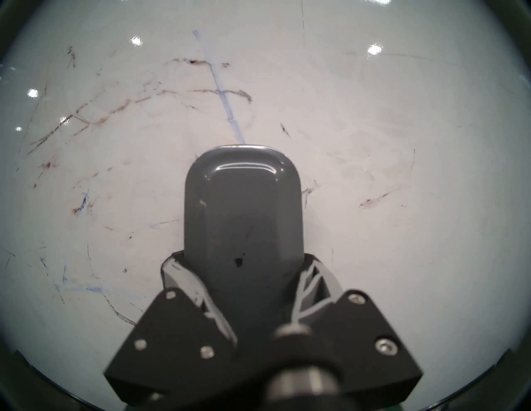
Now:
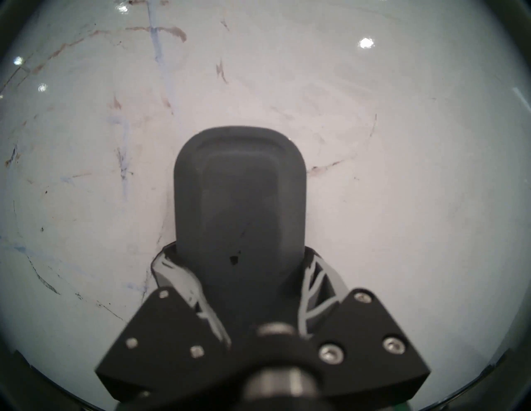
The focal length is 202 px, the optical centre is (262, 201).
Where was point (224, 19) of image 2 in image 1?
[281, 80]
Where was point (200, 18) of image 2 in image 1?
[260, 80]
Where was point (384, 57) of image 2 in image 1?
[416, 96]
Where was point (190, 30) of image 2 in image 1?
[254, 92]
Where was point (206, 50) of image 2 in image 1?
[269, 110]
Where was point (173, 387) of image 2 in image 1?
on the gripper
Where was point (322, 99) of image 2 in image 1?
[369, 142]
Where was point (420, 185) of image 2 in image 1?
[455, 204]
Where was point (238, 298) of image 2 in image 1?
moved
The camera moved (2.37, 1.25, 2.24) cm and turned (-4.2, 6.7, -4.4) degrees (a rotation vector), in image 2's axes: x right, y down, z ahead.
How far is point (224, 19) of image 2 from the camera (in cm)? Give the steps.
Match in image 1: (281, 80)
Lens distortion: too large to triangulate
Depth by eye: about 9.1 cm
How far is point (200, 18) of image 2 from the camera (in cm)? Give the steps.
Match in image 1: (260, 80)
Lens distortion: too large to triangulate
Depth by eye: about 8.9 cm
